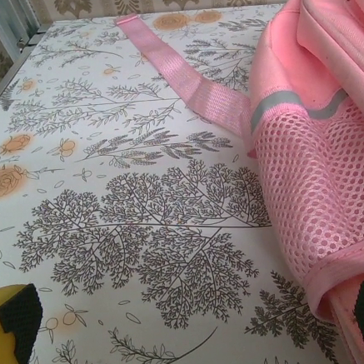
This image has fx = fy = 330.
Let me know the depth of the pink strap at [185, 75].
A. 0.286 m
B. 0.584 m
A
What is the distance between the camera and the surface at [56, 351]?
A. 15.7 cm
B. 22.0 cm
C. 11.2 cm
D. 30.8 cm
A
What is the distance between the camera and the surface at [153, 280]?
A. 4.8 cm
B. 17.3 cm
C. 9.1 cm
B
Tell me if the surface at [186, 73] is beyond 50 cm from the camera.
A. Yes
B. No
B
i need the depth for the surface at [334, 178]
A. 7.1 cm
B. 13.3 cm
B
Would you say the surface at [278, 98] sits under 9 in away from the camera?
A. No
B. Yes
B
